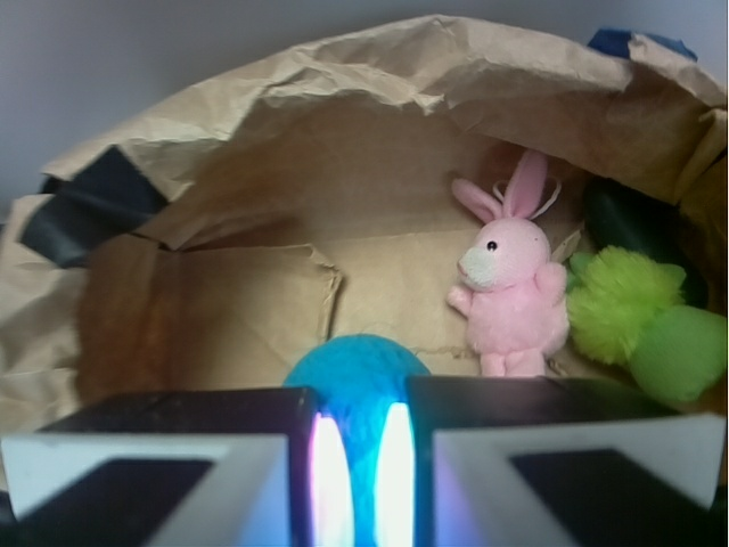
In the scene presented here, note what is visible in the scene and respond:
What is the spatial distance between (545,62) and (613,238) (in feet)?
0.287

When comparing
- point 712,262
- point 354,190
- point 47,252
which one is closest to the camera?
point 47,252

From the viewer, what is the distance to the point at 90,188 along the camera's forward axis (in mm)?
102

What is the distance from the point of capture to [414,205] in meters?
0.194

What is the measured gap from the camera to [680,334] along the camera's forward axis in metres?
0.118

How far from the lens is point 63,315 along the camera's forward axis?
10.4 centimetres

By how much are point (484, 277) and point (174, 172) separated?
0.401ft

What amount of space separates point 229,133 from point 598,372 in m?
0.182

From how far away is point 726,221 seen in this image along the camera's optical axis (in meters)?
0.115

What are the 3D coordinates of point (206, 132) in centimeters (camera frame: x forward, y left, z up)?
(11.0, 4.2, 4.4)

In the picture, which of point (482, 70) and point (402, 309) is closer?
point (482, 70)

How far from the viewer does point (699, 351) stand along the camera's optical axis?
112 millimetres

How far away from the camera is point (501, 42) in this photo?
103 mm

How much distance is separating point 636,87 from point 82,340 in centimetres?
18.4

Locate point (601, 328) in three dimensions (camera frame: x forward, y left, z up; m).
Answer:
(0.142, -0.100, -0.019)

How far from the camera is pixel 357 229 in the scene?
0.200 m

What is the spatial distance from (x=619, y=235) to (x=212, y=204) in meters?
0.184

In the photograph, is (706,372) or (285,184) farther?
(285,184)

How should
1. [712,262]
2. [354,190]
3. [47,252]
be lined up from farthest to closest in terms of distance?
1. [354,190]
2. [712,262]
3. [47,252]

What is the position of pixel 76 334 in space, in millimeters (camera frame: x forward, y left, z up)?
(111, 83, -17)

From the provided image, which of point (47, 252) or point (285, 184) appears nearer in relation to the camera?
point (47, 252)

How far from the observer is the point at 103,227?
104mm

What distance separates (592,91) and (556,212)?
0.073m
